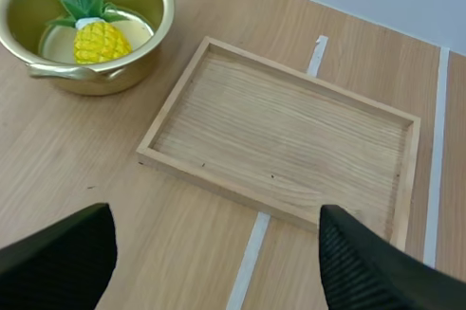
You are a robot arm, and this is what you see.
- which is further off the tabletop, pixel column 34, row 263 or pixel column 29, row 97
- Pixel column 34, row 263
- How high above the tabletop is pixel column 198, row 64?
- 1.8 cm
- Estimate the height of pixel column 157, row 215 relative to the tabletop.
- 0.0 cm
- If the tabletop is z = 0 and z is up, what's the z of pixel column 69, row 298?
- 23.8 cm
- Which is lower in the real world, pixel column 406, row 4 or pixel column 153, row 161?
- Pixel column 153, row 161
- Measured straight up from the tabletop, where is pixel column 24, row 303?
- 25.5 cm
